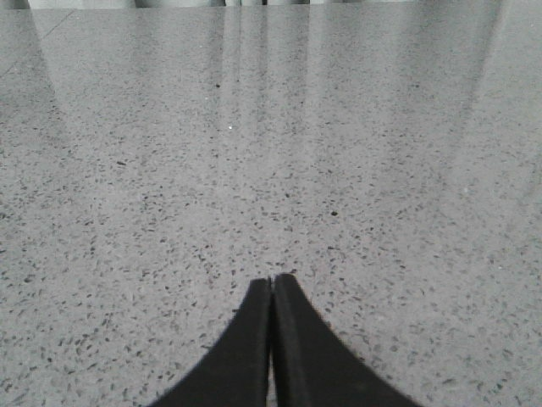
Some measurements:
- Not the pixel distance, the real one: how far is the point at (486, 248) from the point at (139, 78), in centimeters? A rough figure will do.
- roughly 29 cm
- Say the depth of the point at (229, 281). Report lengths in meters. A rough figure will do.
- It's 0.17 m away.
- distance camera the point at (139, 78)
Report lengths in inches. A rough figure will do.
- 14 in from the camera.
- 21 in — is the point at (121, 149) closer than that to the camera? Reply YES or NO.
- YES
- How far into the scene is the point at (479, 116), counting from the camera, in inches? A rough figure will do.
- 12 in or so.
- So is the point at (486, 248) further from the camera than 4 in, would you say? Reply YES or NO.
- YES
